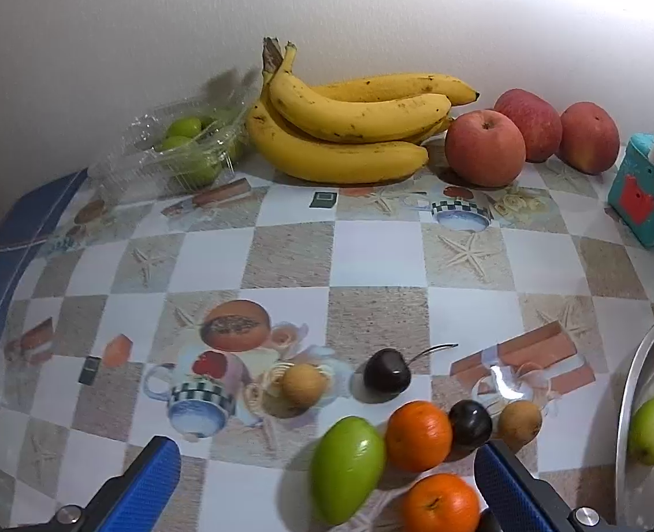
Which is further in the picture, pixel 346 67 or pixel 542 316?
pixel 346 67

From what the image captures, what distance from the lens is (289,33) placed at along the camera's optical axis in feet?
1.119

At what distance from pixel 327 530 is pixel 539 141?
37.3 centimetres

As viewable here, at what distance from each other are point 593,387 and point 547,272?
3.69 inches

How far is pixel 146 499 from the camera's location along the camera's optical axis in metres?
0.070

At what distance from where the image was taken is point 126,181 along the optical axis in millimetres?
355

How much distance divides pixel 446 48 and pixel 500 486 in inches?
15.98

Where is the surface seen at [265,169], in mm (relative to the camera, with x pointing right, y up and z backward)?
(-62, 101, -356)

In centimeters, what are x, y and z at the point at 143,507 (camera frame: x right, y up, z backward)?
(-4.9, -6.0, -6.8)

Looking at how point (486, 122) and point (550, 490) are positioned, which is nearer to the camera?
point (550, 490)

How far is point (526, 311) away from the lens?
0.217 metres

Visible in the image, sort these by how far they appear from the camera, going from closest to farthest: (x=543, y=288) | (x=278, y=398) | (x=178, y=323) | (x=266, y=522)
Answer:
(x=266, y=522), (x=278, y=398), (x=543, y=288), (x=178, y=323)

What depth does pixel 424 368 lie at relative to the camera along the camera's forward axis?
0.671ft

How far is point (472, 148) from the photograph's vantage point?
0.271 metres

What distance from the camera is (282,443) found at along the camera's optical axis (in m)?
0.187

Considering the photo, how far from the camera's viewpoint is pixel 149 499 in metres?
0.071

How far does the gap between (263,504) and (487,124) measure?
0.333 meters

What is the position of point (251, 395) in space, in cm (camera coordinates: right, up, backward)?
(-4.8, -8.0, -20.9)

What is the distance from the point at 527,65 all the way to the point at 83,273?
20.96 inches

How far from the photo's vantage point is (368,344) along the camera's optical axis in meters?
0.219

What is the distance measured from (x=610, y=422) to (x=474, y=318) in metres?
0.123

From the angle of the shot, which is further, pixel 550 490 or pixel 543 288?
pixel 543 288

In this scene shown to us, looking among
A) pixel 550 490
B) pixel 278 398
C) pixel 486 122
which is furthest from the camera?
pixel 486 122
